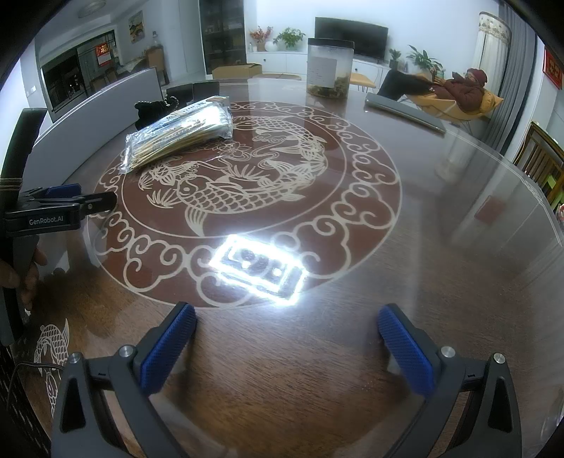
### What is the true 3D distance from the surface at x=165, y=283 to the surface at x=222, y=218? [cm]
roughly 6.3 centimeters

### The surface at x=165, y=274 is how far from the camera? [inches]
roughly 5.1 inches

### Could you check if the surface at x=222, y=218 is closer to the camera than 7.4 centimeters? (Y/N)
N

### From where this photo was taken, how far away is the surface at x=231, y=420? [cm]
roughly 8.1 centimeters

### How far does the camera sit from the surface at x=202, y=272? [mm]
roughly 131 millimeters

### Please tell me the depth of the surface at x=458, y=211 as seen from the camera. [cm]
roughly 16.7 centimeters

